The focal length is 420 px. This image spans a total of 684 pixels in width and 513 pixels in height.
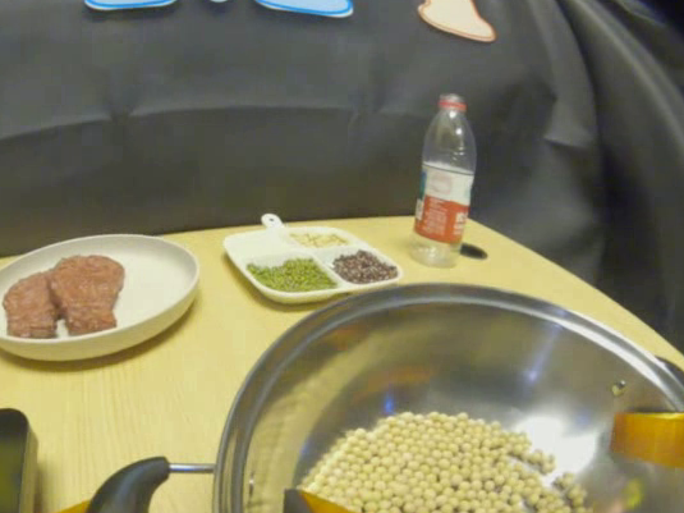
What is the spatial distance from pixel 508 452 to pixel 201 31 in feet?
1.845

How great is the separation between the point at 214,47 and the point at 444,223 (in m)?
0.365

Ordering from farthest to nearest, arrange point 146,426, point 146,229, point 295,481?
point 146,229, point 146,426, point 295,481

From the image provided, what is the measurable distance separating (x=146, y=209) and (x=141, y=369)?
0.302m

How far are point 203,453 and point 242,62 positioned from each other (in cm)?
50.0

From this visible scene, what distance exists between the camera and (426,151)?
1.613ft

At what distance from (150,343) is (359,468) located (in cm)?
19.9

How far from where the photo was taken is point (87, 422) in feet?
0.637

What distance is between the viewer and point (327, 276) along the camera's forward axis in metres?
0.407

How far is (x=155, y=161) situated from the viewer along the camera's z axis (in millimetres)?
465

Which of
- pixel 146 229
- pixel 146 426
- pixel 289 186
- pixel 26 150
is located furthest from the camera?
pixel 289 186

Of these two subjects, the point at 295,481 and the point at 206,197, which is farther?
the point at 206,197

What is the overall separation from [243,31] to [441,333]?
465 millimetres

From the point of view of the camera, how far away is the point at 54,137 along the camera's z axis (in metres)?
0.382

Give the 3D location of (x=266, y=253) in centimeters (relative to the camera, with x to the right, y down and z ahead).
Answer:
(-8.0, -0.3, 43.2)

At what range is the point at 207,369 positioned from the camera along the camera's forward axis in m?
0.271

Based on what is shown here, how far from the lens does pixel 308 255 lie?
44.3 cm

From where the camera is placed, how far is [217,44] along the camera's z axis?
0.443m

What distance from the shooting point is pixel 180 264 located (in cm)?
38.1

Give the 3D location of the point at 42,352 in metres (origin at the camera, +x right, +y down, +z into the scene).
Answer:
(-0.205, 0.072, 0.219)

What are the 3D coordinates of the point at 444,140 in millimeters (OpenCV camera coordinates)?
(134, -158, 468)

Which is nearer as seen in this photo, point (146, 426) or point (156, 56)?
point (146, 426)
